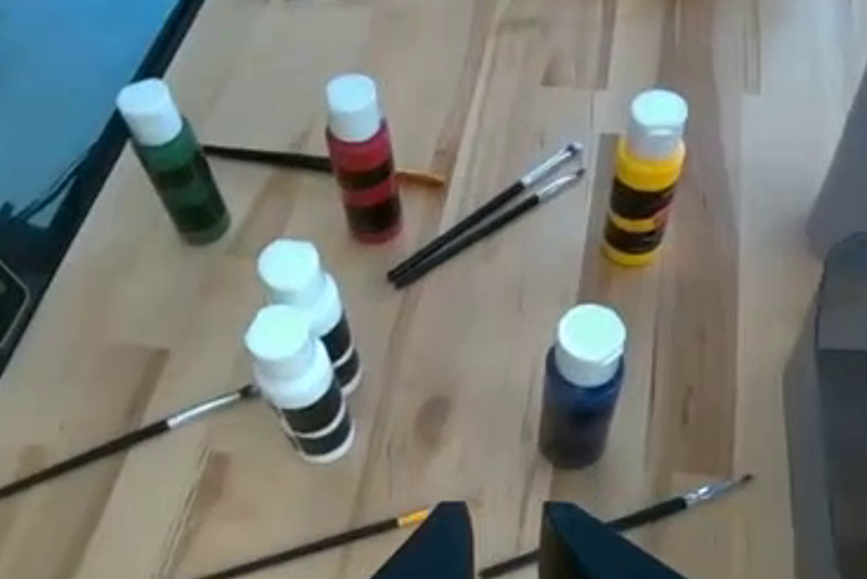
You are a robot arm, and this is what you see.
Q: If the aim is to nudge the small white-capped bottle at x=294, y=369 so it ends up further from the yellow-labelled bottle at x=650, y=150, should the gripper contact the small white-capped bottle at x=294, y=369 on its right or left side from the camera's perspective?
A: right
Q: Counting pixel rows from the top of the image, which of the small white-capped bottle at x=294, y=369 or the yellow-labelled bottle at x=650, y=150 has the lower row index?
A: the yellow-labelled bottle
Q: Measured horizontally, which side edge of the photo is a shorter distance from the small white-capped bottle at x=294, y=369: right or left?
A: left
